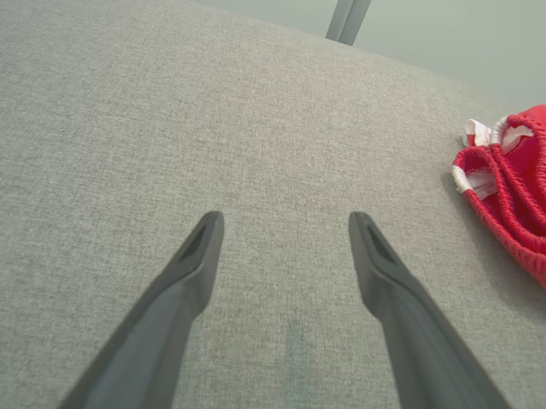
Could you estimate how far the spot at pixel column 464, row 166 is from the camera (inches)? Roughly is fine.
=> 9in
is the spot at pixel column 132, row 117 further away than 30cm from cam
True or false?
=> false
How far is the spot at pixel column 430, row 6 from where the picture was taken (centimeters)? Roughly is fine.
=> 66cm
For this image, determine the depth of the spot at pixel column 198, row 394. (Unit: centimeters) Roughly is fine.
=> 12cm
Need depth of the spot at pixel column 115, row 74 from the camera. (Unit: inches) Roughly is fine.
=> 9in
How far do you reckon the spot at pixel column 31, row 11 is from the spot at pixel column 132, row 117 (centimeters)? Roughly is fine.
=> 17cm
